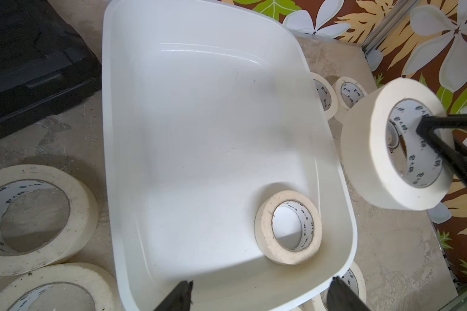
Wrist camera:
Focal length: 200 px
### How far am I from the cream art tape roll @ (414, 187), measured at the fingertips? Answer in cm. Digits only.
17.2

